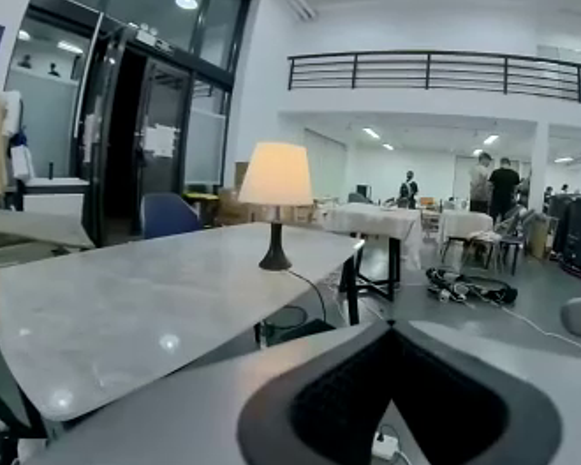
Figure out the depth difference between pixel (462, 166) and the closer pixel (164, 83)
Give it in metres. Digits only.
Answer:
1.46
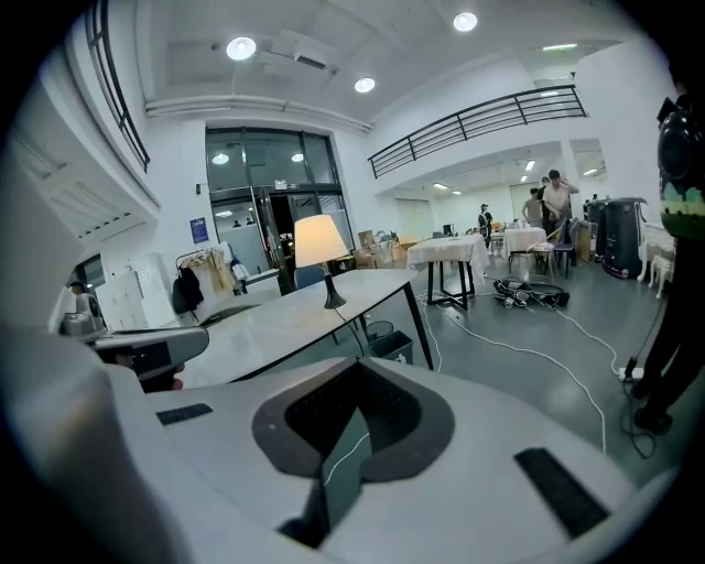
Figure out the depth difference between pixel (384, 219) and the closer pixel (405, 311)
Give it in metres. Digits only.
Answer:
3.35
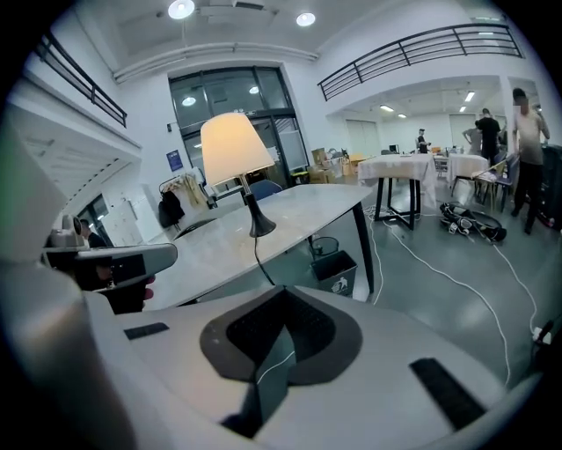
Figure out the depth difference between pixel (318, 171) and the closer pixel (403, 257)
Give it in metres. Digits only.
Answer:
2.74
